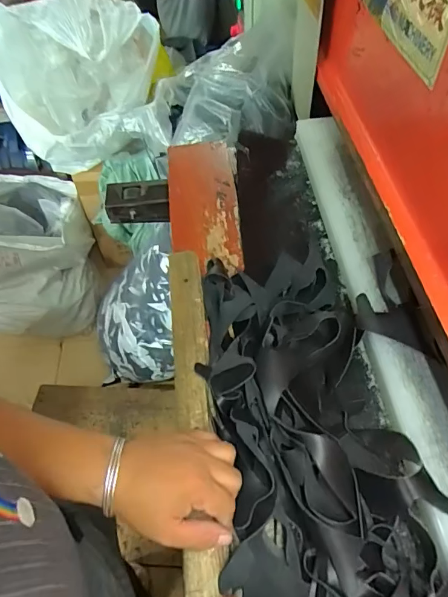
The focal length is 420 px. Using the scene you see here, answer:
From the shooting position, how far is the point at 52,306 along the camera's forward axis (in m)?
1.48

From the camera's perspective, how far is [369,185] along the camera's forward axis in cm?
58.6

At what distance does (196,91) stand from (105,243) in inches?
37.54

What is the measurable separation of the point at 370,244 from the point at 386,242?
36 millimetres

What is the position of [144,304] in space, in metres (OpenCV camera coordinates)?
(-0.251, 0.018, 1.324)

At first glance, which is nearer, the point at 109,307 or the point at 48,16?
the point at 48,16

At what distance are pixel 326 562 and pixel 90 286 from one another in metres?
1.39

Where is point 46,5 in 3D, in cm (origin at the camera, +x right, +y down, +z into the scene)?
(-41.3, -68.3, 97.3)

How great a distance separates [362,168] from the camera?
2.009 ft

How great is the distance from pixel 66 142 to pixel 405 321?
38.61 inches

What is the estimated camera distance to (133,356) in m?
1.38

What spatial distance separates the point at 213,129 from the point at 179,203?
0.21m

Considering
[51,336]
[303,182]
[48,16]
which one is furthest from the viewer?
[51,336]

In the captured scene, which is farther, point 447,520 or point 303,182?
point 303,182

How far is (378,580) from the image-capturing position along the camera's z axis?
0.37 meters

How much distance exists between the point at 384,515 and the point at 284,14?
105.0cm

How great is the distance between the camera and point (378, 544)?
0.40 metres

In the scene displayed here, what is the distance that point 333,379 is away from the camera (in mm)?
513

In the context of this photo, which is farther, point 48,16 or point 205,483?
point 48,16

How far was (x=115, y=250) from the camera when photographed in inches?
68.55

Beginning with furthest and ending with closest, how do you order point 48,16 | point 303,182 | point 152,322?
point 152,322 → point 48,16 → point 303,182

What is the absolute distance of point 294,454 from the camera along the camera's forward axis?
42.6 centimetres

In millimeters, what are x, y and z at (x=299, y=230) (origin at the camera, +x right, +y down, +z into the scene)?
(120, -108, 660)
